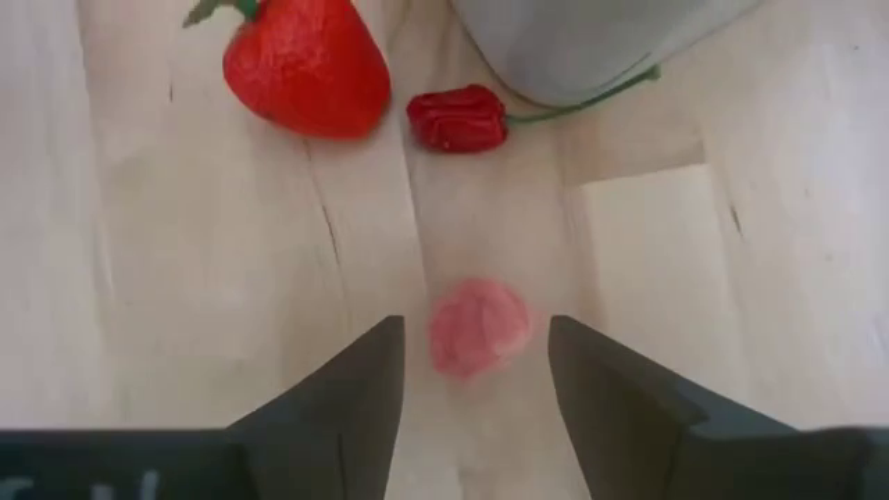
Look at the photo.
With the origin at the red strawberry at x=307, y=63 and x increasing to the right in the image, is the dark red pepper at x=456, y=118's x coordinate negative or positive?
positive
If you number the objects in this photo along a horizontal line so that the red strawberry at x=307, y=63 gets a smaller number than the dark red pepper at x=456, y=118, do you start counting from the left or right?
left
